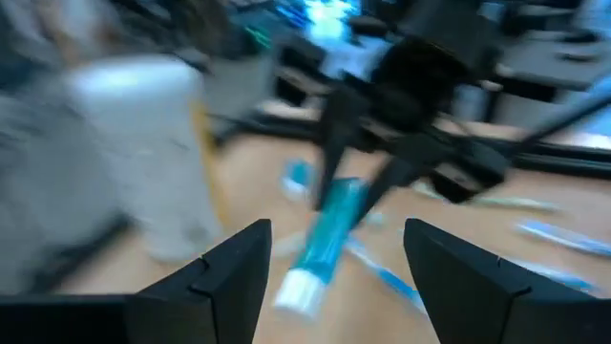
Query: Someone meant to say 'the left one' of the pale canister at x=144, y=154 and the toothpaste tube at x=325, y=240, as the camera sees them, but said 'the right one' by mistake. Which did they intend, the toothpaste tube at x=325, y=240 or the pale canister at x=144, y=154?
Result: The pale canister
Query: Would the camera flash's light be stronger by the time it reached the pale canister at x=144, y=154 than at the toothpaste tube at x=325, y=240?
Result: No
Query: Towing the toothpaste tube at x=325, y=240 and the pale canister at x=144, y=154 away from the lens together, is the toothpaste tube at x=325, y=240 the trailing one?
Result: Yes
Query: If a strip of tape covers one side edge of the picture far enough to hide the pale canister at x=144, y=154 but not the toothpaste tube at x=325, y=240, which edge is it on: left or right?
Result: Left
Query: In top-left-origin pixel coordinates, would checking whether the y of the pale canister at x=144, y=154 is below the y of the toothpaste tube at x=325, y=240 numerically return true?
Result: Yes
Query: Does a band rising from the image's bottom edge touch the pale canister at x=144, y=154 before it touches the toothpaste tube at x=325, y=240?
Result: No
